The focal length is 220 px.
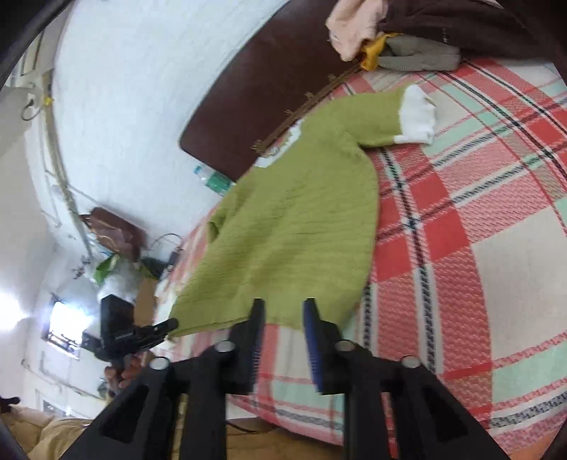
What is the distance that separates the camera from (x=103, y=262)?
110.3cm

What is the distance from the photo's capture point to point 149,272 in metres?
1.256

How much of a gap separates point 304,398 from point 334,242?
151mm

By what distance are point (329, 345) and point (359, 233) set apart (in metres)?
0.130

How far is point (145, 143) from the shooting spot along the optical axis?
606 millimetres

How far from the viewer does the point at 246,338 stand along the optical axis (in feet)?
0.282

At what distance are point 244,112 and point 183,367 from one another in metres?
0.597

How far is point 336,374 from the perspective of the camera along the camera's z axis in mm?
68

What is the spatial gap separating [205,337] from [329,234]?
311 millimetres

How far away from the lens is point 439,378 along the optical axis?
87 mm

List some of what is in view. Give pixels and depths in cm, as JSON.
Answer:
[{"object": "dark brown headboard", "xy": [262, 88], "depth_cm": 44.2}, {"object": "white cuff", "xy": [416, 119], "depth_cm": 17.1}, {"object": "bottle", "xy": [213, 179], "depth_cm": 68.6}, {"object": "sweater", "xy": [301, 230], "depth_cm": 25.3}]

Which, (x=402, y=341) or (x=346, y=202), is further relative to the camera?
(x=346, y=202)

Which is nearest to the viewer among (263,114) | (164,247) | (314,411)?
(314,411)

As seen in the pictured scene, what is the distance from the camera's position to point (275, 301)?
0.803 ft

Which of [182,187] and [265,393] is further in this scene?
[182,187]

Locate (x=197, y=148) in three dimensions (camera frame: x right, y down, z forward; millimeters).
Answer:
(-276, -311, 615)

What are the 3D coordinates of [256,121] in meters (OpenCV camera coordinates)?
(-0.072, -0.336, 0.525)

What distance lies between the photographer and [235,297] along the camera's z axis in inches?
11.99
